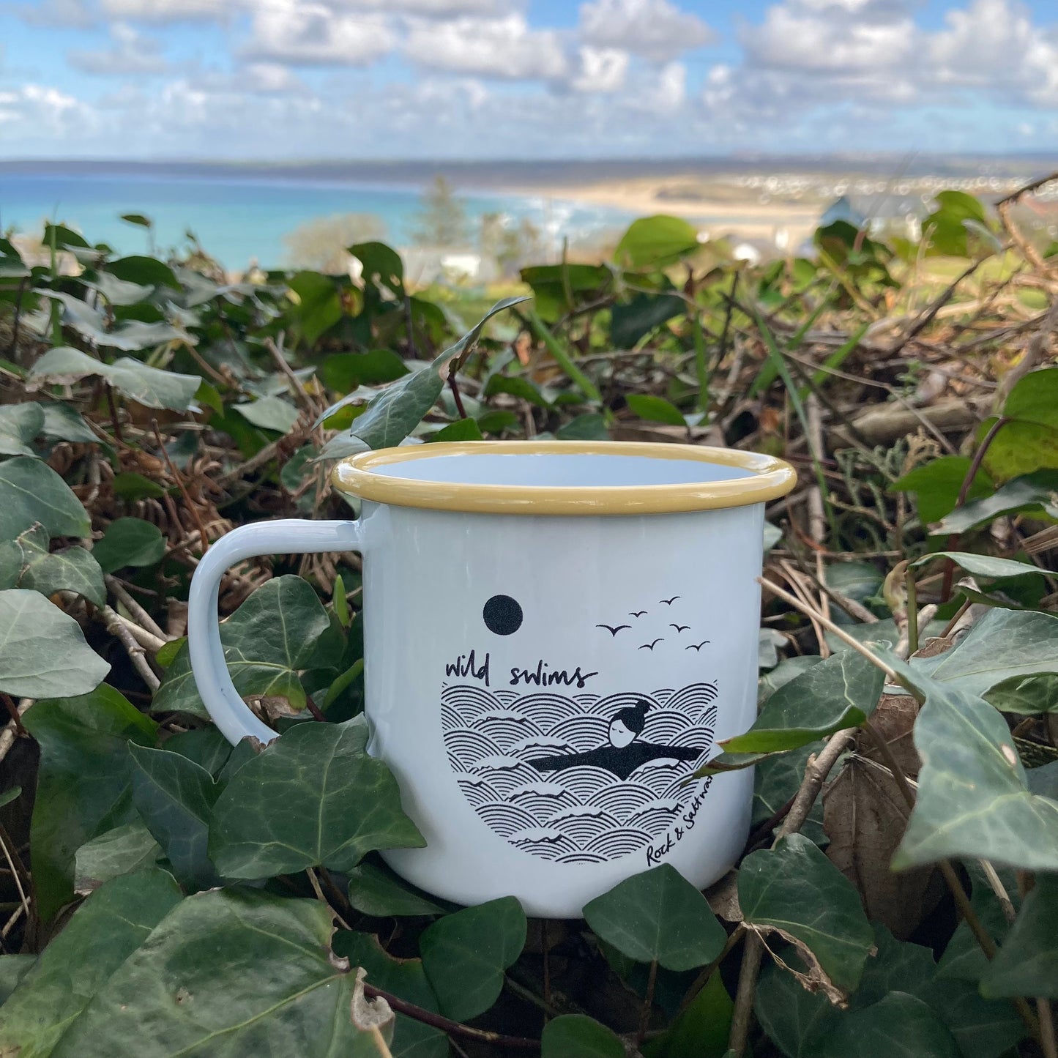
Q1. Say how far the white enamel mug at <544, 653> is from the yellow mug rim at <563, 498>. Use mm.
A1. Somewhere around 30 millimeters.

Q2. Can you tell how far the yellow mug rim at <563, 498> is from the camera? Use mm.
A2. Depth: 264 millimeters.

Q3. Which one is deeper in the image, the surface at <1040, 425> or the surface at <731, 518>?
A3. Probably the surface at <1040, 425>.

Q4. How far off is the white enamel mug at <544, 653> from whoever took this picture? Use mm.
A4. I'd say 271 millimeters.

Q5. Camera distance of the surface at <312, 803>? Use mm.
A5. Its depth is about 284 millimeters.

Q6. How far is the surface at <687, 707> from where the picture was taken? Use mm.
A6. 281 millimeters, roughly.

